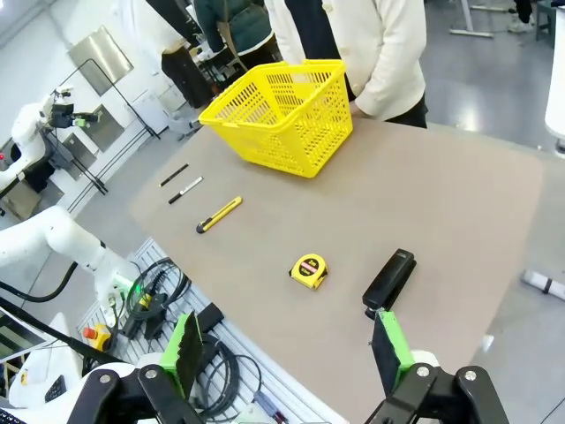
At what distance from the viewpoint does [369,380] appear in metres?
0.421

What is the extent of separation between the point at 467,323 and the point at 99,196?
450.7 centimetres

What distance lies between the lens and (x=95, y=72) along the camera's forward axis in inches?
136.21

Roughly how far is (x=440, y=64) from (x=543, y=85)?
959mm

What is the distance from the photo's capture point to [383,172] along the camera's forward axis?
660 mm

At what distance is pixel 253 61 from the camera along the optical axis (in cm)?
212.7

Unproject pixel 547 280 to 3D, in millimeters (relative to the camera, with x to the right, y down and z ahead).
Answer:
(1097, 252, 981)

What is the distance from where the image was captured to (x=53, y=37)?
2870 millimetres

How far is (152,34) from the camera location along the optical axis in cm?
231.8

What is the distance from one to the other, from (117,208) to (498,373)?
3.742 meters

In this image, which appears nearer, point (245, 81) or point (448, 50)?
point (245, 81)

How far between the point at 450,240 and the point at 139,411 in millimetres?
528

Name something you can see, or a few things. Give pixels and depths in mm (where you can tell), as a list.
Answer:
- small yellow tape measure [309, 270]: 566 mm
- black stapler [389, 281]: 461 mm
- white-barrelled marker [185, 190]: 984 mm
- slim black pen [175, 174]: 1096 mm
- yellow-and-black utility knife [219, 215]: 813 mm
- yellow basket [281, 112]

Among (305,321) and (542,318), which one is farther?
(542,318)

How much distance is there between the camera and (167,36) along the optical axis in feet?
7.788

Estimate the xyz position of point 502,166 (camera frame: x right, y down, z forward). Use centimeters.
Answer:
(43.6, -10.4, 52.4)

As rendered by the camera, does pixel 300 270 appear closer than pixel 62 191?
Yes

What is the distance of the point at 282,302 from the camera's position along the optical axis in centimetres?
57.8
